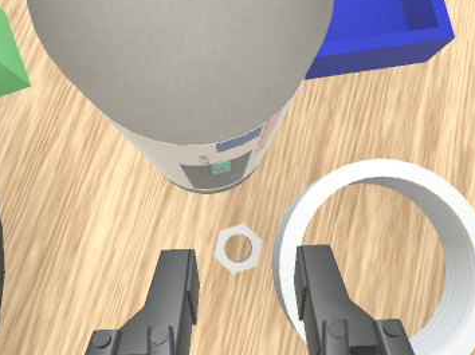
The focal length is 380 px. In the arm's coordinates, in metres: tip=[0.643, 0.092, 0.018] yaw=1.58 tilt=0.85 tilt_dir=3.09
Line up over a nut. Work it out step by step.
Nut: pixel (246, 263)
Where the gripper would land if lowered straight down: (240, 257)
Error right in the picture ~ 0.002 m
Error up in the picture ~ -0.002 m
Picture right, in the arm's axes = (cos(yaw), sin(yaw)) = (cos(1.58), sin(1.58)) = (-0.009, 1.000)
Picture up, in the arm's axes = (-sin(yaw), cos(yaw)) = (-1.000, -0.009)
Move = error right * picture right + error up * picture up = 0.002 * (-0.009, 1.000) + (-0.002) * (-1.000, -0.009) = (0.002, 0.002) m
Goal = tip + move = (0.643, 0.092) + (0.002, 0.002) = (0.645, 0.094) m
Distance to move = sqrt(0.002**2 + 0.002**2) = 0.003 m
Lined up to begin with (within 0.02 m)? 0.003 < 0.02, so yes
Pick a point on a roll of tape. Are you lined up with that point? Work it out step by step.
Roll of tape: pixel (455, 237)
Where the gripper would land if lowered straight down: (240, 257)
Error right in the picture ~ 0.096 m
Error up in the picture ~ 0.006 m
Picture right, in the arm's axes = (cos(yaw), sin(yaw)) = (cos(1.58), sin(1.58)) = (-0.009, 1.000)
Picture up, in the arm's axes = (-sin(yaw), cos(yaw)) = (-1.000, -0.009)
Move = error right * picture right + error up * picture up = 0.096 * (-0.009, 1.000) + 0.006 * (-1.000, -0.009) = (-0.007, 0.096) m
Goal = tip + move = (0.643, 0.092) + (-0.007, 0.096) = (0.636, 0.188) m
Distance to move = sqrt((-0.007)**2 + 0.096**2) = 0.096 m
Lined up (within 0.02 m)? 0.096 >= 0.02, so no
